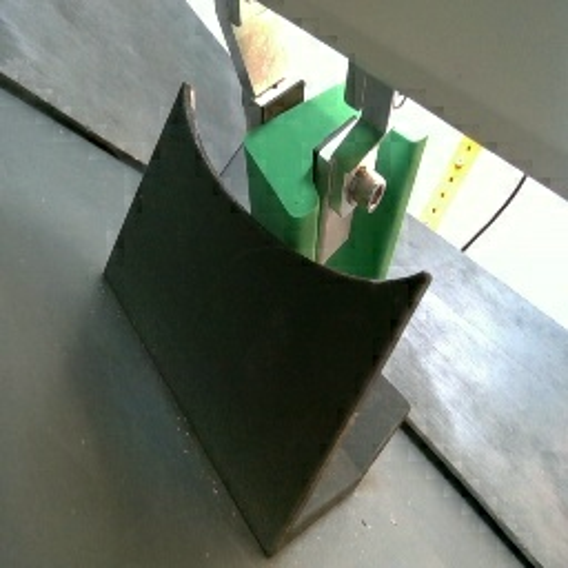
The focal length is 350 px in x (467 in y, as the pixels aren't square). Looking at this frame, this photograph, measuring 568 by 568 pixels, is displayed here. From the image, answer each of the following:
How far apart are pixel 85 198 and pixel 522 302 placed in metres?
0.420

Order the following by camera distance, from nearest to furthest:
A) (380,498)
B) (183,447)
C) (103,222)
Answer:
1. (183,447)
2. (380,498)
3. (103,222)

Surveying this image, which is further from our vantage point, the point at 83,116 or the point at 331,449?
the point at 83,116

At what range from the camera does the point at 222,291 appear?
123mm

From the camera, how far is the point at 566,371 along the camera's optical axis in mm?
325

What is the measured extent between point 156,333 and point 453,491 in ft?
0.800

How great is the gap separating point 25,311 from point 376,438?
15.1 cm

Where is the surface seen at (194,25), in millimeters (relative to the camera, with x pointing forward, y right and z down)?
(470, -113, -267)

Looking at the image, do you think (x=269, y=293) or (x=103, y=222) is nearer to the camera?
(x=269, y=293)

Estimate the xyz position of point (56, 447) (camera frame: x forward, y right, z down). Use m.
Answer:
(0.082, -0.052, 0.029)

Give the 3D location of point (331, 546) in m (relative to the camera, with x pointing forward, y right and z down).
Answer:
(0.120, 0.019, 0.068)

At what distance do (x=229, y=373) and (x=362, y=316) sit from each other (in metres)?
0.048

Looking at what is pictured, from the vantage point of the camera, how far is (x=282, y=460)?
0.103 meters

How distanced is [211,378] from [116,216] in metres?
0.148

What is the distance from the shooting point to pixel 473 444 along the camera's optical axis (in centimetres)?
28.3

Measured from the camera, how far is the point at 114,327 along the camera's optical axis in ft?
0.440

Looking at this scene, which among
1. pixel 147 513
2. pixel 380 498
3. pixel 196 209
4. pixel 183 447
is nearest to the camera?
pixel 147 513

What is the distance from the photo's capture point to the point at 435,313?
359mm

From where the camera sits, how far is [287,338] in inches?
4.24

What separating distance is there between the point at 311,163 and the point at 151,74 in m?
0.358

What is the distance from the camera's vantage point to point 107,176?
28.5 cm

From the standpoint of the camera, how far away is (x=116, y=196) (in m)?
0.262

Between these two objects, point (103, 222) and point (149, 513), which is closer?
point (149, 513)
